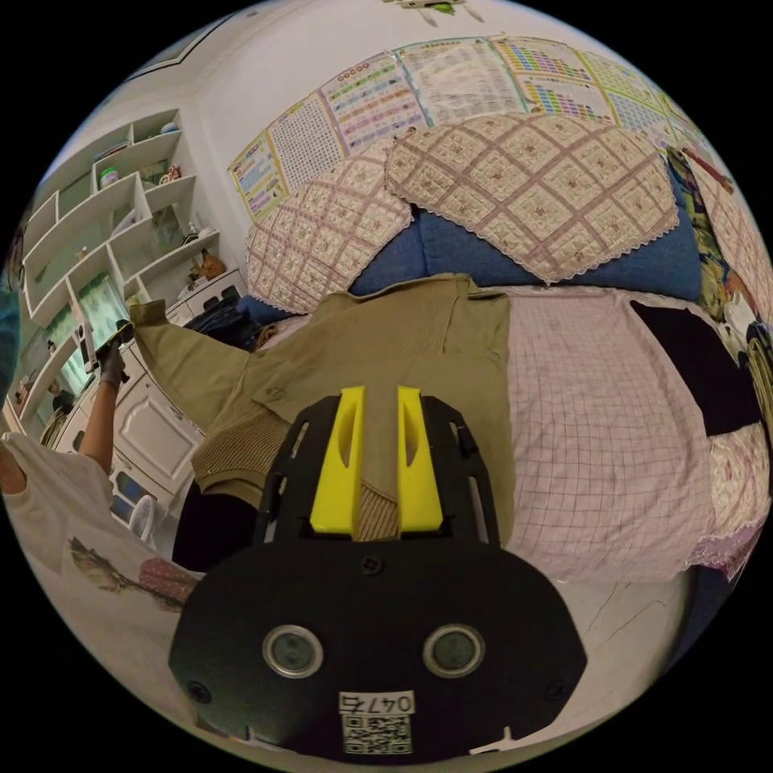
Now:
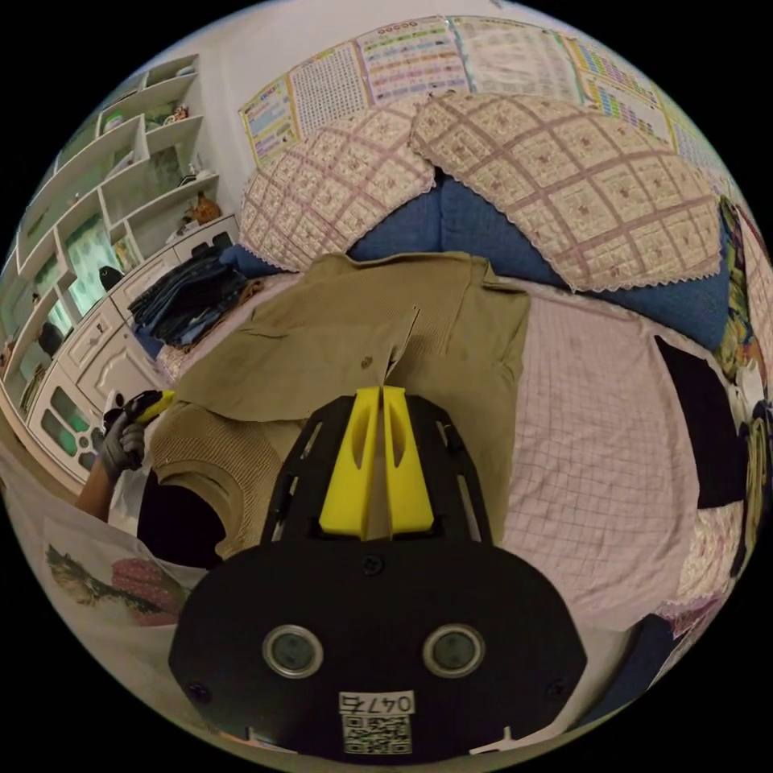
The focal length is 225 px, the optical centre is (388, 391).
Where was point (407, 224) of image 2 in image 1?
[396, 257]
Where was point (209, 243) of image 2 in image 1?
[219, 297]
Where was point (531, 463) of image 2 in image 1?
[528, 420]
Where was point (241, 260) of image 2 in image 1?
[252, 309]
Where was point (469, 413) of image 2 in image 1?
[468, 392]
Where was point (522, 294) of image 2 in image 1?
[503, 296]
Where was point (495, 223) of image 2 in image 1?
[468, 242]
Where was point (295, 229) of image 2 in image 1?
[299, 275]
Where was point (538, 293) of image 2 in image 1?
[517, 293]
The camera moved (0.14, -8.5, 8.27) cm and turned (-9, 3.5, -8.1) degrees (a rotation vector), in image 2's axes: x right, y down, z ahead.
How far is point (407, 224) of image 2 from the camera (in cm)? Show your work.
Same point in image 1: (396, 257)
Lens distortion: too large to triangulate
Depth by eye ≈ 72.6 cm
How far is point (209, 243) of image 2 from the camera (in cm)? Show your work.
Same point in image 1: (219, 297)
Lens distortion: too large to triangulate
Depth by eye ≈ 132.0 cm
